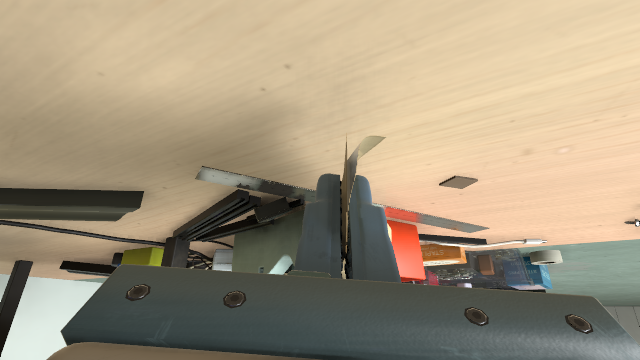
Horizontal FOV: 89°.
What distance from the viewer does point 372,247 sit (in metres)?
0.107

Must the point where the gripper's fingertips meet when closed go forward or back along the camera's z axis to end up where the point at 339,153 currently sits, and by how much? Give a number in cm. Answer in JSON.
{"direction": "forward", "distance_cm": 5.9}

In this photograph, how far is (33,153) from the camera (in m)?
0.231

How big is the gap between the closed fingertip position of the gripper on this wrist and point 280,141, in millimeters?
65

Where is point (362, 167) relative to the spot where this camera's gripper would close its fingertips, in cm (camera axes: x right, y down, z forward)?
(2.0, -1.5, 7.9)

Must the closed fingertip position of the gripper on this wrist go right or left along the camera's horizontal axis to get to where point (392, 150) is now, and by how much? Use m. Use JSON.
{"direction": "right", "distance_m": 0.037}

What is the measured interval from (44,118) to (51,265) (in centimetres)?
81.6

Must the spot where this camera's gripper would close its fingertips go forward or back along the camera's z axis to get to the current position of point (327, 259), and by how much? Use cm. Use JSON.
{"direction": "back", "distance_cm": 6.3}

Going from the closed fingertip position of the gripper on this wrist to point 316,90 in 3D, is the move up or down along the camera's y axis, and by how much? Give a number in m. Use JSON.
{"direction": "up", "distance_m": 0.050}

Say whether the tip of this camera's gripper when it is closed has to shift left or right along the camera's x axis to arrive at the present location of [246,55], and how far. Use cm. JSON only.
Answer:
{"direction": "left", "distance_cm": 4.3}

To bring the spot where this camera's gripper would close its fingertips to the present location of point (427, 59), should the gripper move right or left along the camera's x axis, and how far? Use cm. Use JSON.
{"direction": "right", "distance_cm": 3.5}

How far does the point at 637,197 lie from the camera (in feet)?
0.949

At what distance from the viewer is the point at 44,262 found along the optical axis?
2.448 feet

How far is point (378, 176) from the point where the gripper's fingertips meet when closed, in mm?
100

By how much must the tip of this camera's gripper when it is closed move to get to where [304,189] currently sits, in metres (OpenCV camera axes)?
(-0.025, 0.002, 0.120)

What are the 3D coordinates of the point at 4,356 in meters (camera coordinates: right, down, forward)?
(-1.021, 0.571, 1.059)

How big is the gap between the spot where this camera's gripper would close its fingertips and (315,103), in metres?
0.048

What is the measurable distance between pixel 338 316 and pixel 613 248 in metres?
0.670

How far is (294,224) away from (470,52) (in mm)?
243

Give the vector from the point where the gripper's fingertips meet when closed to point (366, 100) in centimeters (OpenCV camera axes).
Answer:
(1.3, -4.7, 0.4)
